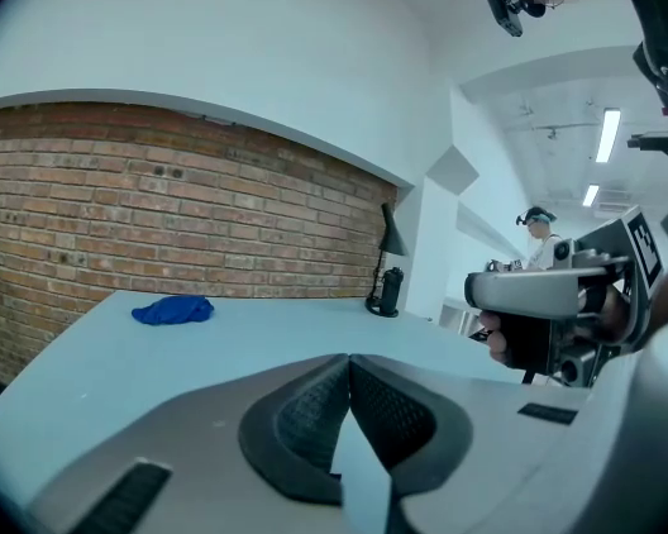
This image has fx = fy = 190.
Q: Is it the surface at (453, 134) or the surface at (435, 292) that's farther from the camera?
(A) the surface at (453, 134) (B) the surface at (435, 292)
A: B
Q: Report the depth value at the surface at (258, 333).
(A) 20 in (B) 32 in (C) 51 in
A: A
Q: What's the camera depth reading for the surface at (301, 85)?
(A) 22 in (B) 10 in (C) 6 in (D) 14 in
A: A
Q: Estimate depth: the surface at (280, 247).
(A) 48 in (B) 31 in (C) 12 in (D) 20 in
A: B
